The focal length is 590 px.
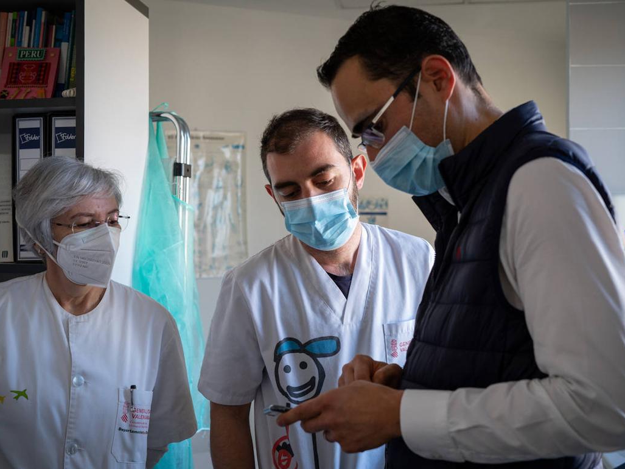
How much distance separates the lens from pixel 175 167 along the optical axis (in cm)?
217

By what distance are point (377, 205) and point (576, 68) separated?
1.39 m

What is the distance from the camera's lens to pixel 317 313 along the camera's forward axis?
1.45 m

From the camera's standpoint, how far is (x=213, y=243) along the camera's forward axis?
11.1ft

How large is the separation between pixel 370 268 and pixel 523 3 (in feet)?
7.58

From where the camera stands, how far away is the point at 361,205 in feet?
11.7

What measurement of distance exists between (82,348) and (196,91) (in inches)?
81.7

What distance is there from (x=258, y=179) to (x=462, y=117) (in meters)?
2.56

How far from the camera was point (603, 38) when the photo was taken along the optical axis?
2515mm

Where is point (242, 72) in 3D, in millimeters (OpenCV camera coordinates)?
(-400, -922, 3383)

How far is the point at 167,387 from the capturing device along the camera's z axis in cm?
166

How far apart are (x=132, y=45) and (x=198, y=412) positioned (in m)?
1.31

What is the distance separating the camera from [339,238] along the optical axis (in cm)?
148

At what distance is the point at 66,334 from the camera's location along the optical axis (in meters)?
1.57

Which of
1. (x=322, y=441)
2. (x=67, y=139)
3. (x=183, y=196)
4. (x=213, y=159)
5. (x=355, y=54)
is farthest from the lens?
(x=213, y=159)

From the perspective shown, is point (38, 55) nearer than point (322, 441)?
No

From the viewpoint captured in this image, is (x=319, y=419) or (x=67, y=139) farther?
(x=67, y=139)

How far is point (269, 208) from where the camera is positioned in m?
3.46

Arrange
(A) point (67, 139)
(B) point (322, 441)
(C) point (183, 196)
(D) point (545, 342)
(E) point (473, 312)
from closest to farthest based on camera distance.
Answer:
(D) point (545, 342)
(E) point (473, 312)
(B) point (322, 441)
(A) point (67, 139)
(C) point (183, 196)

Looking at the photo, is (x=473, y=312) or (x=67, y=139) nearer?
(x=473, y=312)

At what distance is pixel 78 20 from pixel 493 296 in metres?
1.43

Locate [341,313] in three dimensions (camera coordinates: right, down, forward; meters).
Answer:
(0.07, 0.19, 1.46)

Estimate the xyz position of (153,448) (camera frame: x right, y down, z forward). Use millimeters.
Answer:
(-452, 606, 1678)
